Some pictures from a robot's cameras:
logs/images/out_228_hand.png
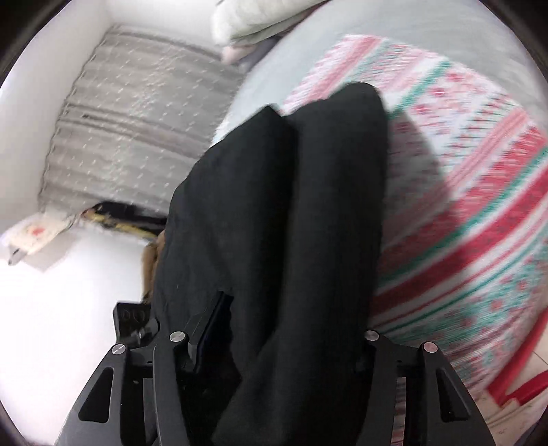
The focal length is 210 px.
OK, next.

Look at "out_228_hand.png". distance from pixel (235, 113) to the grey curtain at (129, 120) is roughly 1.82 metres
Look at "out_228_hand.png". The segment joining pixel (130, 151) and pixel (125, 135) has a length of 0.22 metres.
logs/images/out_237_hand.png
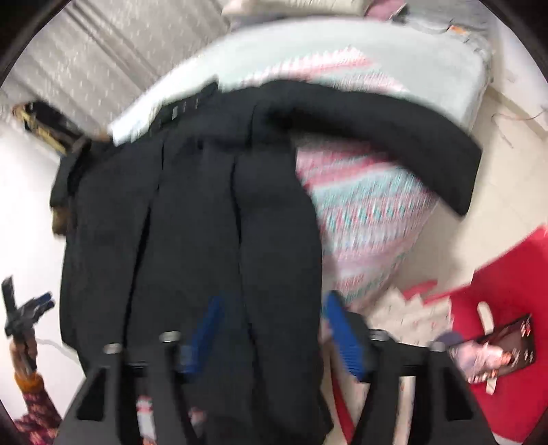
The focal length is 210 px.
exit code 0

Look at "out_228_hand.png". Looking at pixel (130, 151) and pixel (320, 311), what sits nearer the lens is pixel (320, 311).
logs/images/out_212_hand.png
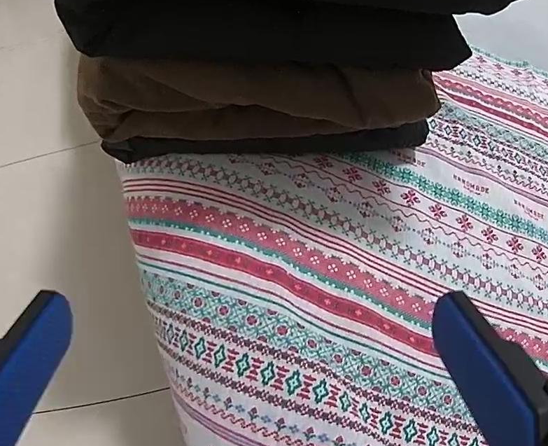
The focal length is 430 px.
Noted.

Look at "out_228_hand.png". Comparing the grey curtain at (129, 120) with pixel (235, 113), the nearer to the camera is pixel (235, 113).
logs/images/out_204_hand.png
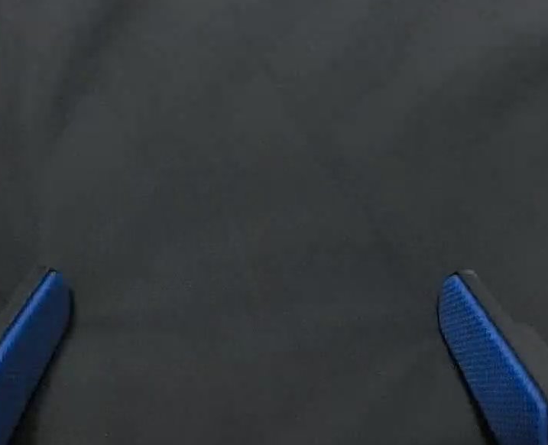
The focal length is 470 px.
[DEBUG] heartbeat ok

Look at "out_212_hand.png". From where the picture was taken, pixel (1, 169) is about 0.85 metres away.
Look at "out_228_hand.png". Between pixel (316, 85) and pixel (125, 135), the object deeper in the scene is pixel (125, 135).
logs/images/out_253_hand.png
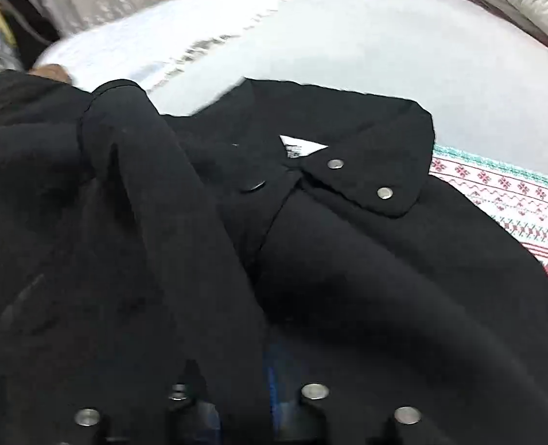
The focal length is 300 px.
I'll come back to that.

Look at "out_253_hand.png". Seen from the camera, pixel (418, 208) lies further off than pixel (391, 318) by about 0.08 metres.
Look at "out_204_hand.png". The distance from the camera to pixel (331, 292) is 0.12 metres.
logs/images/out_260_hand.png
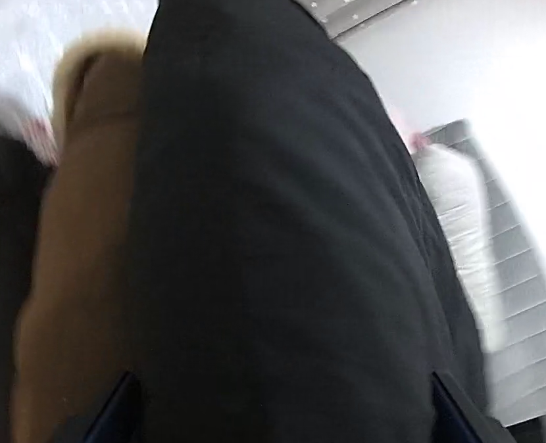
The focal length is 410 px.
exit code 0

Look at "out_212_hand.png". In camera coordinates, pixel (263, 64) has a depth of 0.24 metres.
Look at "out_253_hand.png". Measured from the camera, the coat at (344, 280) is 0.16 metres away.
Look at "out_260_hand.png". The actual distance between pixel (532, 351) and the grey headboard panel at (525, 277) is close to 0.35 metres.
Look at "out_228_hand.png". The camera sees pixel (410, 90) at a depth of 0.13 metres.
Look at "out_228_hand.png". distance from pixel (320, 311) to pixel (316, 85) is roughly 0.36 metres
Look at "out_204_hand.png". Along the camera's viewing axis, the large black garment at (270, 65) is 0.13 metres out.
